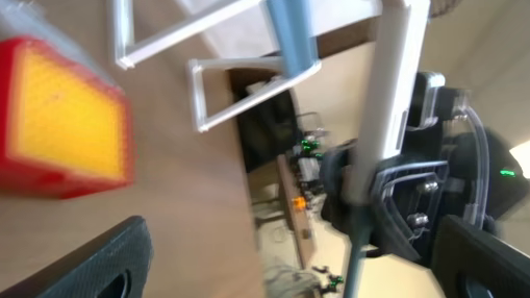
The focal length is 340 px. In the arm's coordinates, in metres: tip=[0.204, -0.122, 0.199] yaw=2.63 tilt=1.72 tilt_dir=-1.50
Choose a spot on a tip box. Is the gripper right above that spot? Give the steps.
Tip box: at (43, 121)
Going straight down, the gripper lands: left of the image
Gap right in the image: about -0.084 m, ignoring height (the point only appears right of the landing spot because of the viewpoint)
Gap up in the image: about 0.109 m
Image right, in the arm's axes = (cos(yaw), sin(yaw)) = (cos(2.63), sin(2.63)) = (-0.872, 0.490)
Image up, in the arm's axes = (-sin(yaw), cos(yaw)) = (-0.490, -0.872)
Move = gap right * image right + gap up * image up = -0.084 * (-0.872, 0.490) + 0.109 * (-0.490, -0.872) = (0.020, -0.136) m
New position = tip + move = (0.204, -0.122) + (0.020, -0.136) = (0.224, -0.258) m
Length of the move = sqrt(0.020^2 + (-0.136)^2) = 0.137 m
Lined up (within 0.02 m)? 0.137 >= 0.02, so no
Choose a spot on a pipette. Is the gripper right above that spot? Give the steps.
Pipette: at (390, 101)
Going straight down, the gripper lands: left of the image
Gap right in the image: about -0.042 m, ignoring height (the point only appears right of the landing spot because of the viewpoint)
Gap up in the image: about 0.132 m
Image right, in the arm's axes = (cos(yaw), sin(yaw)) = (cos(2.63), sin(2.63)) = (-0.872, 0.490)
Image up, in the arm's axes = (-sin(yaw), cos(yaw)) = (-0.490, -0.872)
Move = gap right * image right + gap up * image up = -0.042 * (-0.872, 0.490) + 0.132 * (-0.490, -0.872) = (-0.028, -0.136) m
New position = tip + move = (0.204, -0.122) + (-0.028, -0.136) = (0.176, -0.258) m
Length of the move = sqrt((-0.028)^2 + (-0.136)^2) = 0.139 m
Lined up (within 0.02 m)? 0.139 >= 0.02, so no
